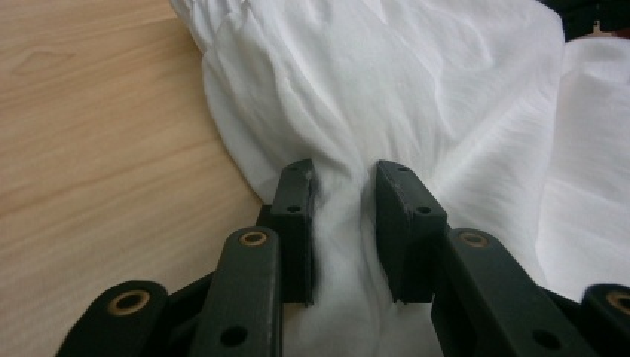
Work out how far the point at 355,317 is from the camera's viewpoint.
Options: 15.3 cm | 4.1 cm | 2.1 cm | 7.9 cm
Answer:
7.9 cm
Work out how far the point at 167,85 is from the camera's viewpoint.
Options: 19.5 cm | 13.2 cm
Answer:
13.2 cm
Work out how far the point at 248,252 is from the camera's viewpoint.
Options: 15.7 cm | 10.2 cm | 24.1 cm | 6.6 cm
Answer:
6.6 cm
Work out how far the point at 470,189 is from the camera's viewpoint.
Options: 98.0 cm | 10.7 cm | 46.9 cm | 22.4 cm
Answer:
10.7 cm
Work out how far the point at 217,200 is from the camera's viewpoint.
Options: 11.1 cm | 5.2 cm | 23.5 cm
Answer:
11.1 cm
